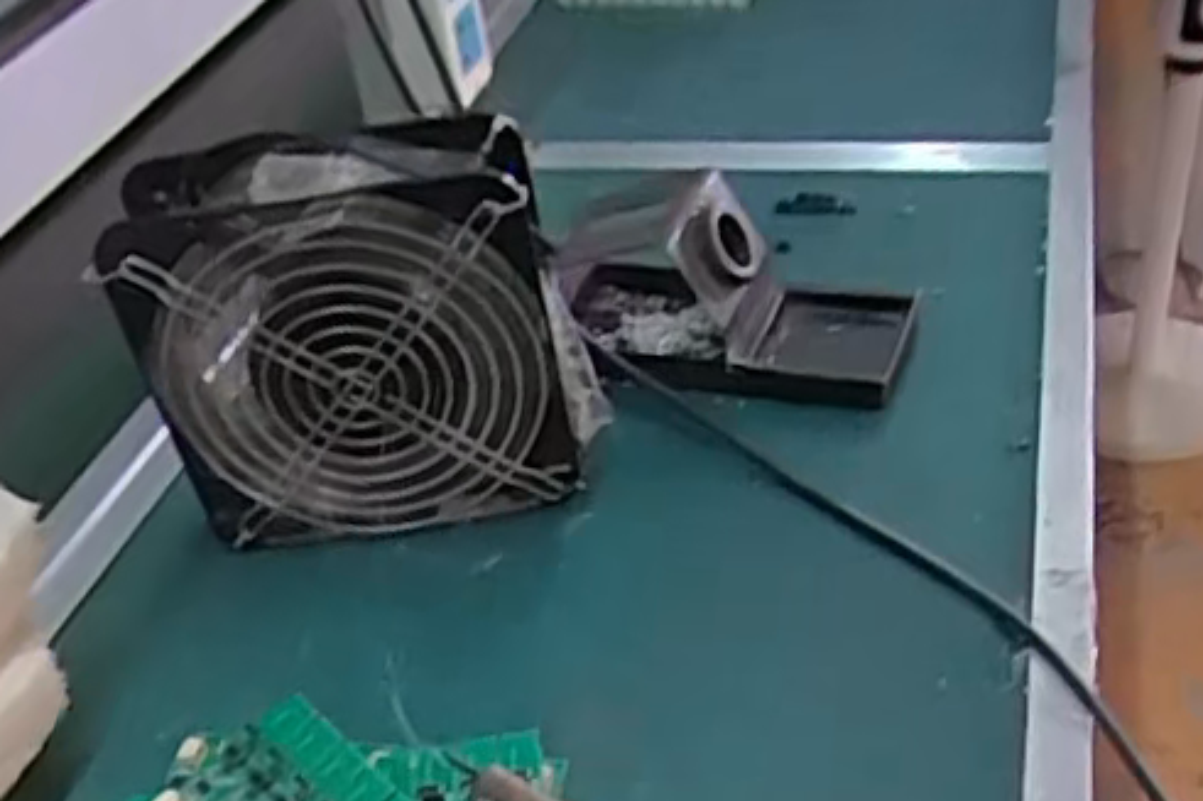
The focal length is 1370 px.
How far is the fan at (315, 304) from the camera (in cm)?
52.8
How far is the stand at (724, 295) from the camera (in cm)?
60.7
